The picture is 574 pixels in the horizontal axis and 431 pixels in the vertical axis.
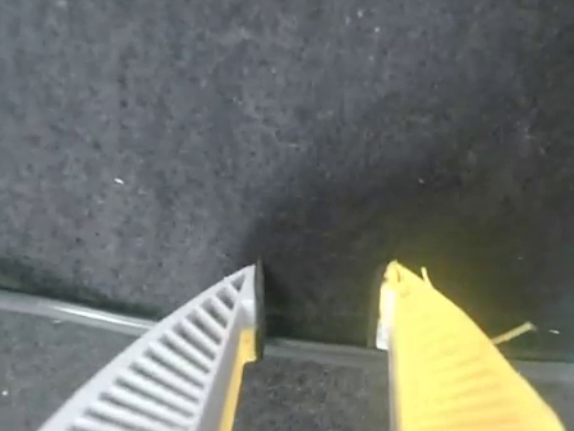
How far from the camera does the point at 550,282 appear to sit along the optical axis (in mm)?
113

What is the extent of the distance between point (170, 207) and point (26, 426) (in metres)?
0.064

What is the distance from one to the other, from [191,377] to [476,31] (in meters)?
0.075

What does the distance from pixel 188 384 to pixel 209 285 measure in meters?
0.029

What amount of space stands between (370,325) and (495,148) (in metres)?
0.044

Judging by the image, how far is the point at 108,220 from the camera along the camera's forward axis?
115 mm

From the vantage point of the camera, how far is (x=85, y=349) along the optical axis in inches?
4.96

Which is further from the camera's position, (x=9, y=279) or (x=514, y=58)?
(x=9, y=279)

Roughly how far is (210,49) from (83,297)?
2.24 inches

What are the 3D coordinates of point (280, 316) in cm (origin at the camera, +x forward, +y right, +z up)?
(12.1, -0.1, -2.1)

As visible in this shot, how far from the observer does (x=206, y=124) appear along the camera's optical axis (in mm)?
107

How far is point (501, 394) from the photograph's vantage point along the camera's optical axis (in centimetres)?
8.3

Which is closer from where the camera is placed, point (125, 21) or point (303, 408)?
point (125, 21)

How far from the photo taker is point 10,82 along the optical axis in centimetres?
10.7

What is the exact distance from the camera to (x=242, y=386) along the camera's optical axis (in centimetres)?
12.8

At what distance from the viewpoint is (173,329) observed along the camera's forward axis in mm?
104

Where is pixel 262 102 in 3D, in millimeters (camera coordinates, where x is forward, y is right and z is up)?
(105, -4, 20)

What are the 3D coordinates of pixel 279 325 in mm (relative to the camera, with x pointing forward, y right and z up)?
(122, -2, -23)

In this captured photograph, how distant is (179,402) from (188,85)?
0.175 ft

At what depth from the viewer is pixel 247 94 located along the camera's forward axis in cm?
10.4

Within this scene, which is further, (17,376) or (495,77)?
(17,376)
